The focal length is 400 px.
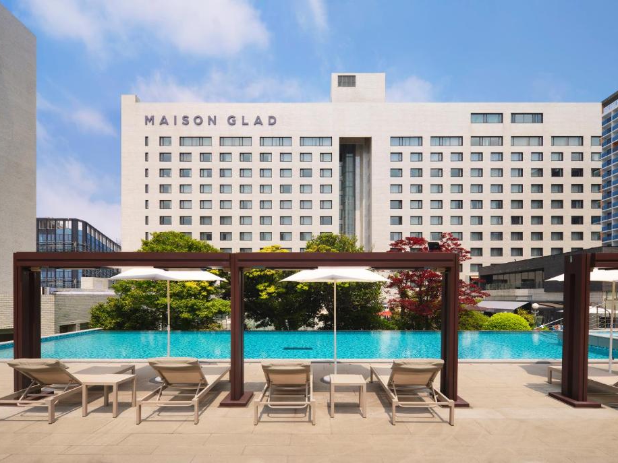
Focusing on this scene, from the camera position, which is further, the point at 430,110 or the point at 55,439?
the point at 430,110

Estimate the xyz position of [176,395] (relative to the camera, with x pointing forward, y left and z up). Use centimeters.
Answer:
(710, 231, -287)

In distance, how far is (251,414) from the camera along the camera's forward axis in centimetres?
647

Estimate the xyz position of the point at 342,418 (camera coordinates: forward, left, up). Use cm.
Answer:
(622, -52, -290)

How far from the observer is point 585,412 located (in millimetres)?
6533

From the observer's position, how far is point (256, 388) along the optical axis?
26.2 feet

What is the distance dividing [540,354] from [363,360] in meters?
7.98

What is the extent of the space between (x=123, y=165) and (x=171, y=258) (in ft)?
144

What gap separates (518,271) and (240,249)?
29387 millimetres

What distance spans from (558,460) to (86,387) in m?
6.71

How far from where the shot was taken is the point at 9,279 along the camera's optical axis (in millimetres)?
24849

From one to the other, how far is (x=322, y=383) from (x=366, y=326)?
44.1 ft

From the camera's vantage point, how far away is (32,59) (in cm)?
2783

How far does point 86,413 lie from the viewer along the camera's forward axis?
6390 mm

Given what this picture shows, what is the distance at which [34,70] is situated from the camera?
91.9 ft

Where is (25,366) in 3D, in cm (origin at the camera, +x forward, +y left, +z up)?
(643, 444, -212)

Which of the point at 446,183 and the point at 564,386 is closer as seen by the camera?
the point at 564,386

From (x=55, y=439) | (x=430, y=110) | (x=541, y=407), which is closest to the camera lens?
(x=55, y=439)

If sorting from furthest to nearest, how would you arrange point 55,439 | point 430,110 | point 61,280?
1. point 61,280
2. point 430,110
3. point 55,439

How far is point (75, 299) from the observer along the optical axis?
2146cm

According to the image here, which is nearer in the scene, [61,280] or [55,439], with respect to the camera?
[55,439]

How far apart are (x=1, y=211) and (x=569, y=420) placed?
29301 millimetres

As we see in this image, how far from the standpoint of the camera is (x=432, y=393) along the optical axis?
6740mm
